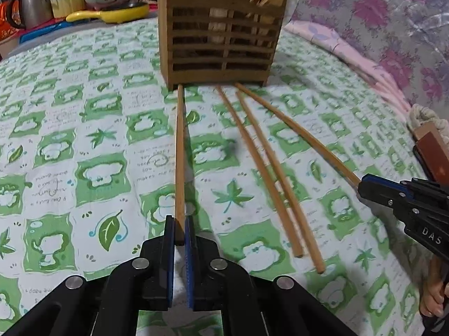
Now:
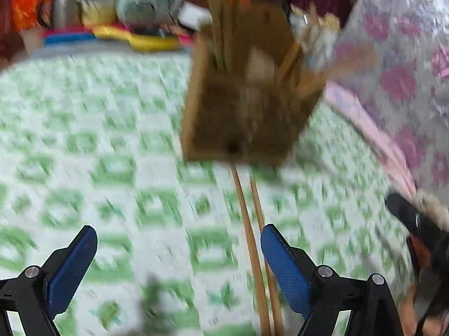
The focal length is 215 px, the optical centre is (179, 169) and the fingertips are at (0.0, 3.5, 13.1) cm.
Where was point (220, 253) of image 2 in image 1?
[218, 153]
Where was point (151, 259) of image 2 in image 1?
[147, 167]
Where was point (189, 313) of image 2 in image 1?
[196, 215]
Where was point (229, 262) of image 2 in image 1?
[229, 161]
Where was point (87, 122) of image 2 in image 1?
[72, 79]
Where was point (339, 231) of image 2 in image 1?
[340, 135]
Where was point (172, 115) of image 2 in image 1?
[152, 59]
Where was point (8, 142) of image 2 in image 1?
out of view
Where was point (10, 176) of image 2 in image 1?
[3, 137]
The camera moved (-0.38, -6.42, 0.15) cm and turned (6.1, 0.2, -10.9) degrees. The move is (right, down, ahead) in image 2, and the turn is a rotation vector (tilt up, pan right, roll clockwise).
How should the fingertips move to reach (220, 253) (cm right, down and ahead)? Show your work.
Same point in image 1: (218, 153)
Lens distortion: too large to triangulate
Depth ≈ 18.2 cm
Right of the camera ≈ 3.7 cm
Down from the camera ≈ 7.7 cm
Offset = (right, down, depth) - fingertips = (3.7, 7.7, 18.2) - (0.0, 3.5, 13.1) = (3.7, 4.2, 5.1) cm
Between the fingers? no
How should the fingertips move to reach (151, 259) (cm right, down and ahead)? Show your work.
Same point in image 1: (147, 167)
Lens distortion: too large to triangulate
Depth ≈ 16.9 cm
Right of the camera ≈ -2.4 cm
Down from the camera ≈ 7.6 cm
Offset = (right, down, depth) - fingertips = (-2.4, 7.6, 16.9) - (0.0, 3.5, 13.1) = (-2.4, 4.1, 3.8) cm
Between the fingers? no
